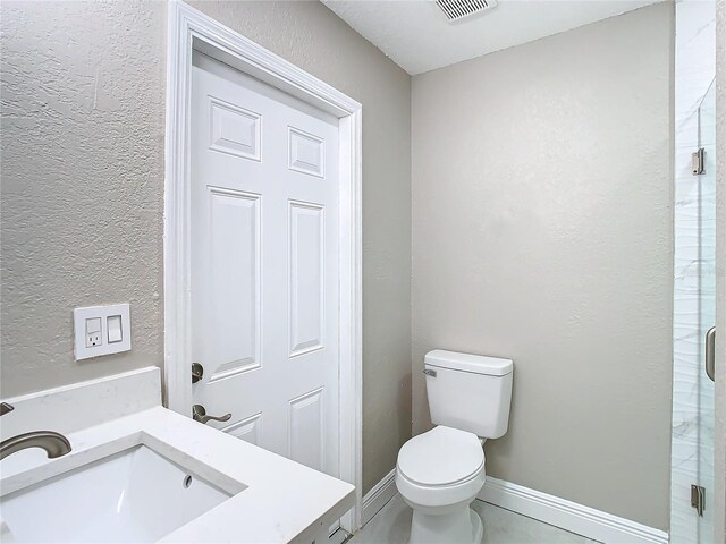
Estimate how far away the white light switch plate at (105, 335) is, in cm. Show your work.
Opposite edges: (73, 332), (131, 332)
Actual size: about 13.7 cm
Size in the image = 131 - 73 = 58 px
Focal length: about 390 px
Depth = focal length * actual size / size in the image = 390 * 13.7 / 58 = 92.1 cm
